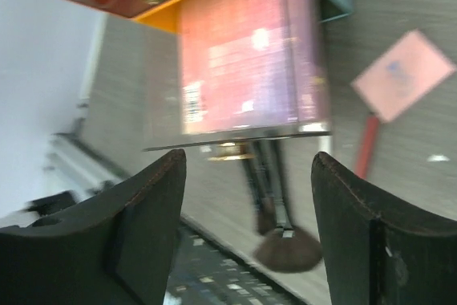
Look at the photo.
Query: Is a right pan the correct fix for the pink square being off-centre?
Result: Yes
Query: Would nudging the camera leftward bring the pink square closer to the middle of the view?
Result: No
